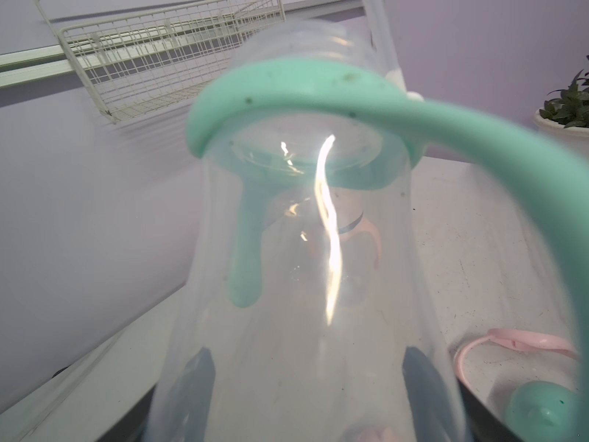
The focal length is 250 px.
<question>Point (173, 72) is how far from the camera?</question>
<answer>433 millimetres</answer>
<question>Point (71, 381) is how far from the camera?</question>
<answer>425 millimetres</answer>
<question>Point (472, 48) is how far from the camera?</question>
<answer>548 millimetres</answer>
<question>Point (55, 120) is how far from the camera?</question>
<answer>377 millimetres</answer>
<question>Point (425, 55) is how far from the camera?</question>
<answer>630 millimetres</answer>
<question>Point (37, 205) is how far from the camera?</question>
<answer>394 millimetres</answer>
